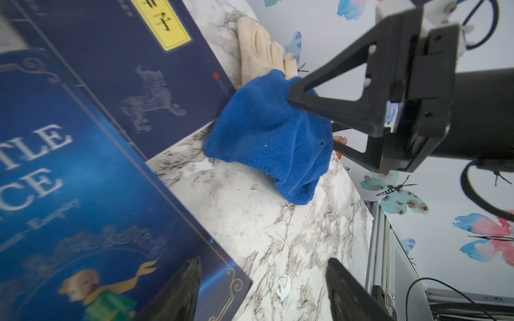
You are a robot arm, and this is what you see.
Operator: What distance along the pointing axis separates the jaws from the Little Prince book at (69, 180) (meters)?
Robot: The Little Prince book at (69, 180): 0.025m.
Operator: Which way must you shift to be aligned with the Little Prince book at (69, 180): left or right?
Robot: From what I can see, left.
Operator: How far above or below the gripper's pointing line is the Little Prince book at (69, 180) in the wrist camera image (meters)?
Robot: Nudge it 0.033m up.
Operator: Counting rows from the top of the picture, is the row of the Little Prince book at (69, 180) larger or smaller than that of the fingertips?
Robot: The row number is smaller for the Little Prince book at (69, 180).
